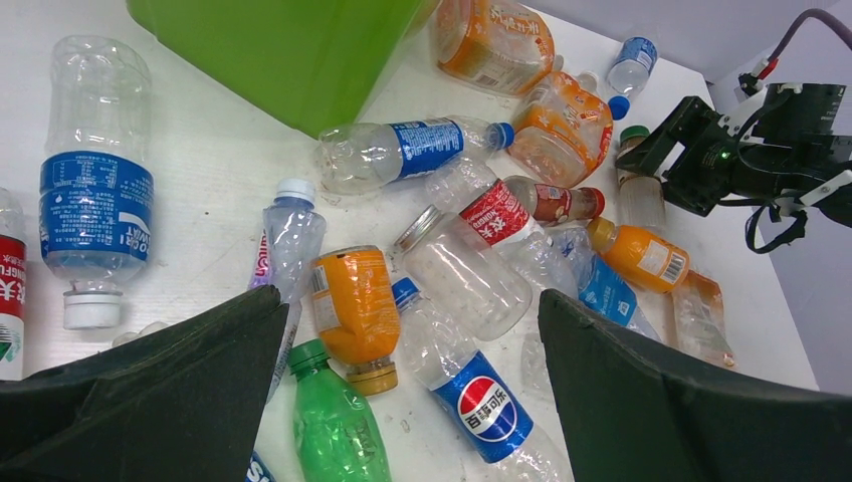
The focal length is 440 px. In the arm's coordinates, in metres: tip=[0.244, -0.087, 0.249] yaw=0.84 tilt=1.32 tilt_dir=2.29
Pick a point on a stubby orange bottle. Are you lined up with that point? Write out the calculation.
Stubby orange bottle: at (649, 261)
Going straight down, the gripper lands at: (300, 369)
Offset right in the picture ≈ 0.376 m
Offset up in the picture ≈ 0.142 m
Picture right, in the arm's axes = (cos(yaw), sin(yaw)) = (cos(0.84), sin(0.84)) = (0.667, 0.745)
Picture up, in the arm's axes = (-sin(yaw), cos(yaw)) = (-0.745, 0.667)
Move = offset right · picture right + offset up · picture up = 0.376 · (0.667, 0.745) + 0.142 · (-0.745, 0.667) = (0.145, 0.375) m
New position = tip + move = (0.244, -0.087) + (0.145, 0.375) = (0.389, 0.288) m
Length of the move = √(0.145² + 0.375²) = 0.402 m
Lined up (within 0.02 m)? 0.402 ≥ 0.02, so no
